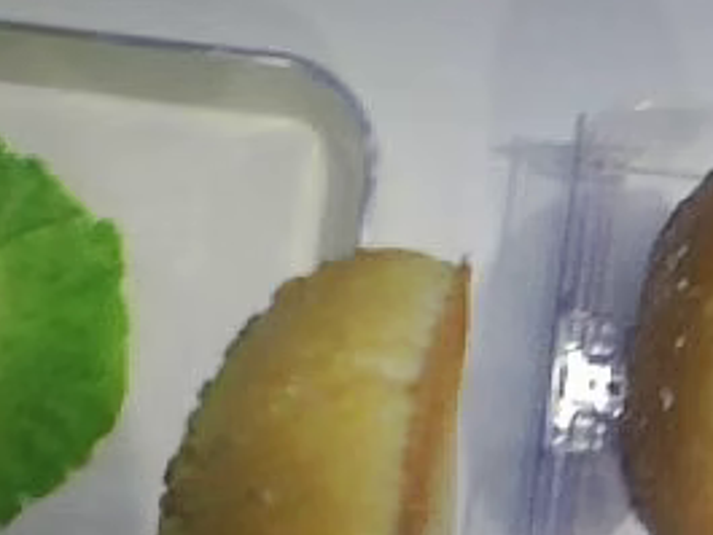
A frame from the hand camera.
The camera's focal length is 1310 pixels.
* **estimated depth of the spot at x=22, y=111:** 37cm.
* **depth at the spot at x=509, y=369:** 35cm.
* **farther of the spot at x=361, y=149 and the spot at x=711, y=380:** The spot at x=361, y=149.
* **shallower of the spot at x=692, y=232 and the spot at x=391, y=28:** The spot at x=692, y=232.
